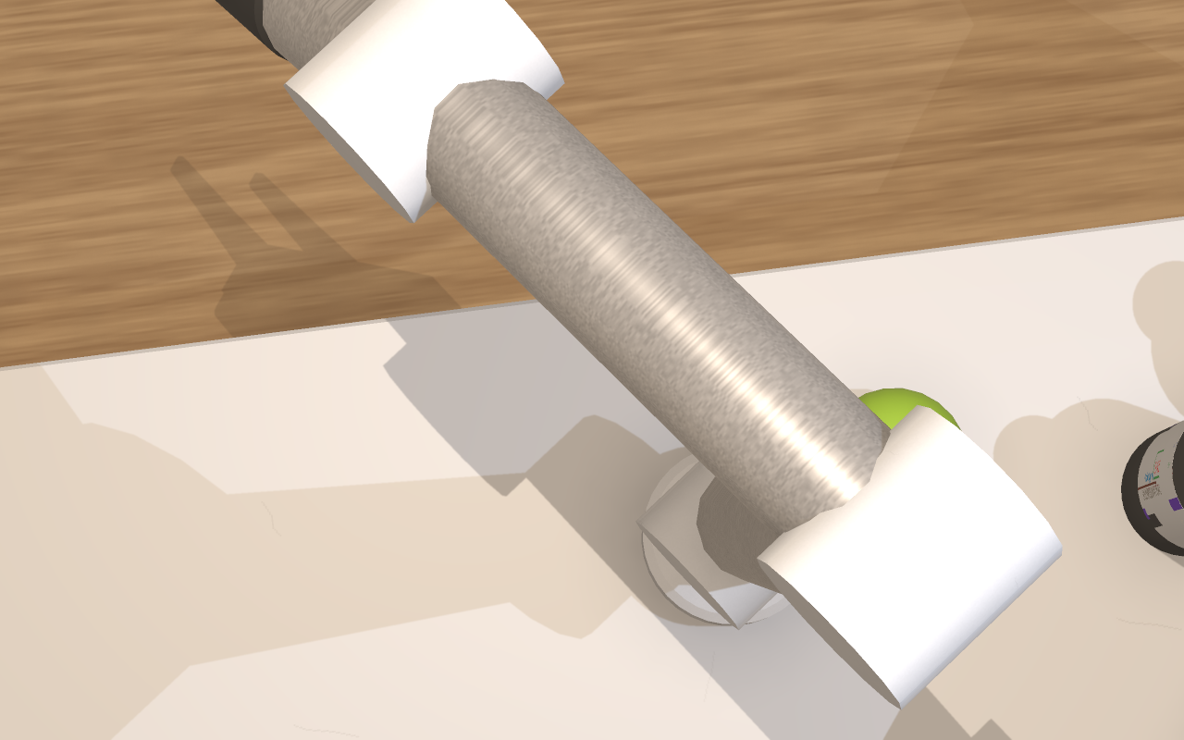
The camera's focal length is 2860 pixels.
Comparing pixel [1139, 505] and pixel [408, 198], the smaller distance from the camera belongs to pixel [408, 198].
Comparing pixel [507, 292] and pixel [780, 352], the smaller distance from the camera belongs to pixel [780, 352].
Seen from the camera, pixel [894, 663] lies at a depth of 823 mm.
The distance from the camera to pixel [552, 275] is 879 mm.
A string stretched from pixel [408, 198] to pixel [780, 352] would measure 133 mm.
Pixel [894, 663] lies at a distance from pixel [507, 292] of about 1285 mm.
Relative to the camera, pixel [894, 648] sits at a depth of 822 mm.
